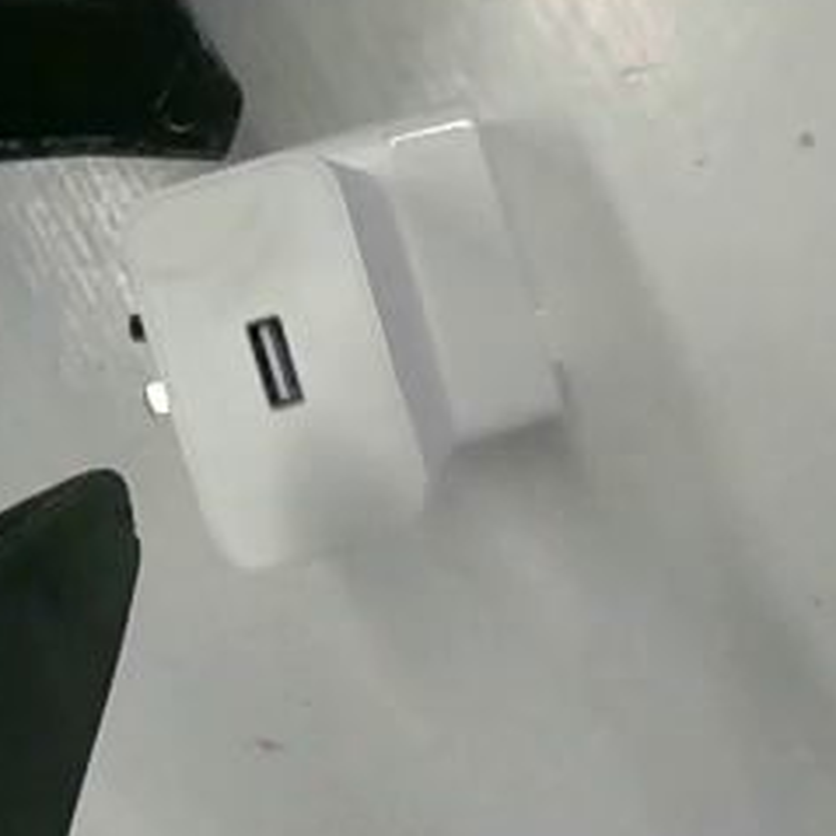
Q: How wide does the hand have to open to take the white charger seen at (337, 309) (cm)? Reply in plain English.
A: The physical width of the white charger seen at (337, 309) comes out to 5.3 cm.
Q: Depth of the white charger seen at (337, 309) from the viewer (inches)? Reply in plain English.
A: From where the picture was taken, the white charger seen at (337, 309) is about 7.4 in away.
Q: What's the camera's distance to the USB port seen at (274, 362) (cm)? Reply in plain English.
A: The estimated depth of the USB port seen at (274, 362) from the camera is 18.9 cm.
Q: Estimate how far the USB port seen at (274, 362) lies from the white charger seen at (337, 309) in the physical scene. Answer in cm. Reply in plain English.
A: The straight-line distance between the white charger seen at (337, 309) and the USB port seen at (274, 362) is 1.1 cm.
